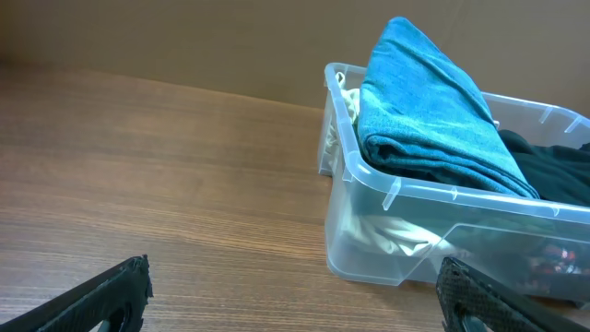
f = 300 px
For my depth test, please say which of the surface at 253,104 and the surface at 175,188 is the farther object. Tell me briefly.
My answer is the surface at 253,104.
Give the depth of the surface at 291,250 relative to the camera. Tell me briefly.
The depth is 12.2 in.
What's the z-distance of the surface at 251,166 from the camera? Tell me briefly.
Approximately 16.4 in.
Between the surface at 452,232 and the surface at 321,98, which is further from where the shot was taken? Tell me briefly.
The surface at 321,98 sits farther back.
